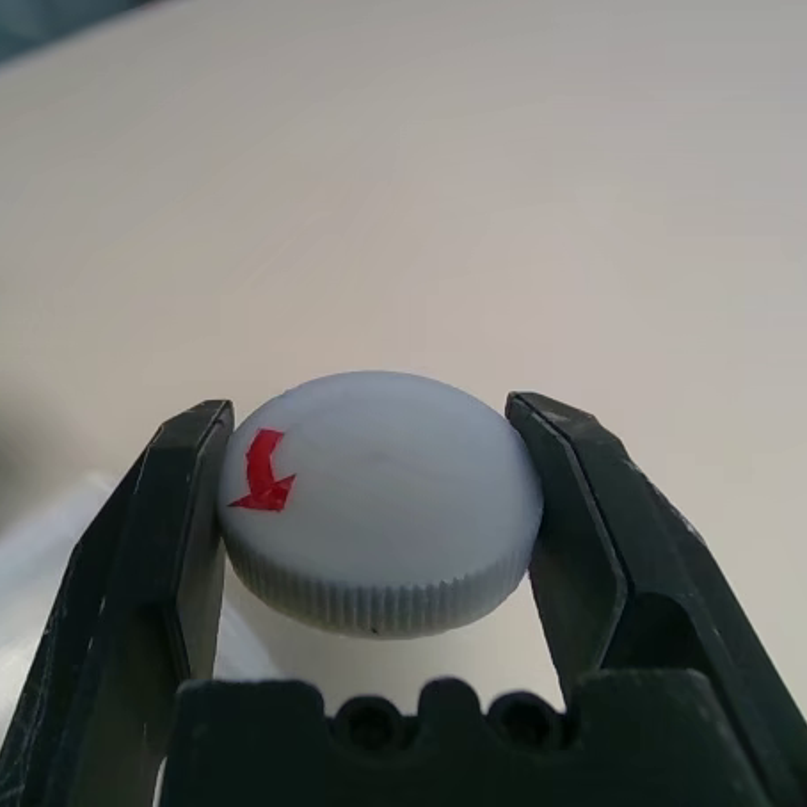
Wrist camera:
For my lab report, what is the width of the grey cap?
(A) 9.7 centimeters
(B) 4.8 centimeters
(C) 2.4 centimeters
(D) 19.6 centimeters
B
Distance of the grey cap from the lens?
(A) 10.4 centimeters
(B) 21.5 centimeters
A
